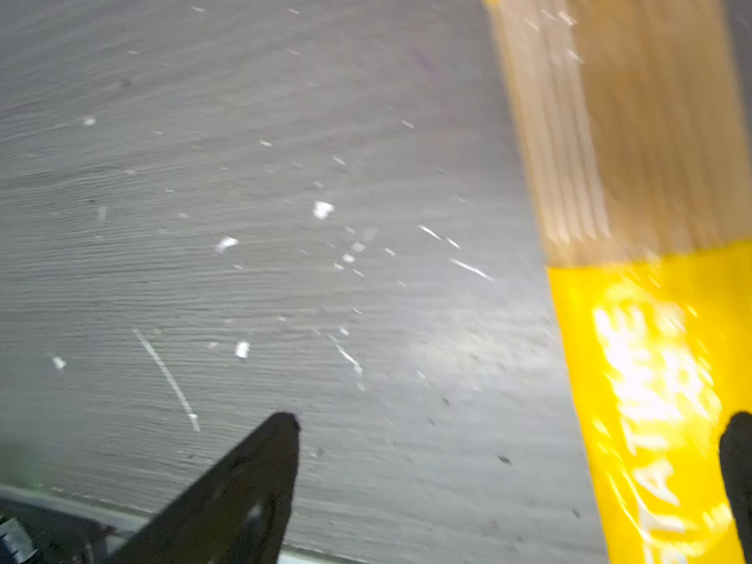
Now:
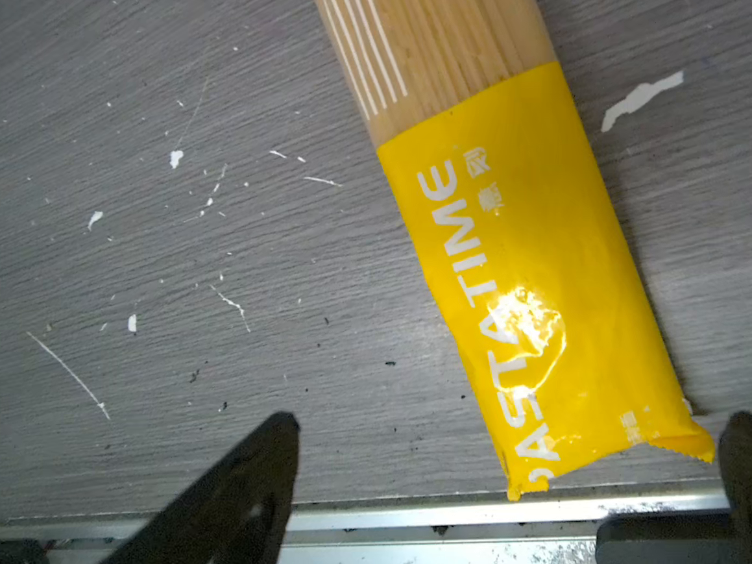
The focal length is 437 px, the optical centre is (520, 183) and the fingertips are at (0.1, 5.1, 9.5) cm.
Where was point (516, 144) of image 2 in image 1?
[717, 312]
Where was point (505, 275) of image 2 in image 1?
[677, 436]
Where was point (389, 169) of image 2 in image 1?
[563, 293]
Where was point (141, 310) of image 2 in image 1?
[254, 340]
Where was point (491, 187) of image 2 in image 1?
[680, 348]
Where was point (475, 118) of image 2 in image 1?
[677, 277]
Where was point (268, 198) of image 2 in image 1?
[410, 271]
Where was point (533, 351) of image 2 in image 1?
[692, 517]
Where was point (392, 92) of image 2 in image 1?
[590, 227]
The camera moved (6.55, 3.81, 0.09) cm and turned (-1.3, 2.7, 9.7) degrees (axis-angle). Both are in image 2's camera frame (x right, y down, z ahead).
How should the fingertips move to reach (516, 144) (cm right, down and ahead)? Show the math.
Match in image 1: (717, 312)
Lens distortion: small
Without the rotation = (717, 312) rotated by (1.3, -2.7, -9.7) degrees = (709, 266)
Shift in x = 709 - 516 = 193 px
Pixels from centre = 709 - 520 = 189 px
Depth = (focal length * move right - pixels from centre * move ahead) / shift = (437 * 6.55 - 189 * 0.09) / 193 = (2862.35 - 17.01) / 193 = 2845.34 / 193 = 14.7 cm
Right of the camera = (x - centre x) * depth / focal length = (516 - 520) * 14.7 / 437 = -0.1 cm
Down from the camera = (y - centre y) * depth / focal length = (144 - 183) * 14.7 / 437 = -1.3 cm
Offset = (right, down, depth) - fingertips = (-0.1, -1.3, 14.7) - (0.1, 5.1, 9.5) = (-0.2, -6.4, 5.2) cm
If I closed now, would that point be between the fingertips? no
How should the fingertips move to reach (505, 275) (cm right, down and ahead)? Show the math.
Match in image 1: (677, 436)
Lens distortion: small
Without the rotation = (677, 436) rotated by (1.3, -2.7, -9.7) degrees = (691, 391)
Shift in x = 691 - 505 = 186 px
Pixels from centre = 691 - 520 = 171 px
Depth = (focal length * move right - pixels from centre * move ahead) / shift = (437 * 6.55 - 171 * 0.09) / 186 = (2862.35 - 15.39) / 186 = 2846.96 / 186 = 15.3 cm
Right of the camera ≈ -0.5 cm
Down from the camera ≈ 3.0 cm
Offset = (right, down, depth) - fingertips = (-0.5, 3.0, 15.3) - (0.1, 5.1, 9.5) = (-0.6, -2.1, 5.8) cm
If I closed now, would that point be between the fingertips? no
